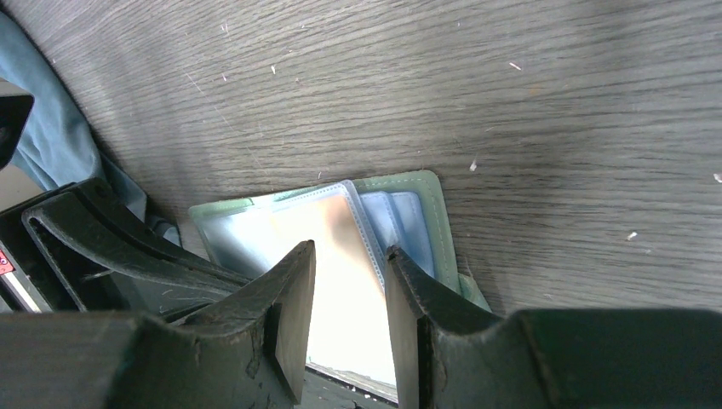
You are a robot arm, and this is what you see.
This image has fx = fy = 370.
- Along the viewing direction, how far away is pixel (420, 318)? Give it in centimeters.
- 7.5 cm
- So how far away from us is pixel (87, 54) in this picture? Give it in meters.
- 0.247 m
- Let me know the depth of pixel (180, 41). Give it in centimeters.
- 18.7 cm
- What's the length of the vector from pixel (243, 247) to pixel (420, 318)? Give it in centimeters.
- 15.6 cm
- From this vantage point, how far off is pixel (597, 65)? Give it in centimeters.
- 9.5 cm
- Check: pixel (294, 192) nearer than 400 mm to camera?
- Yes
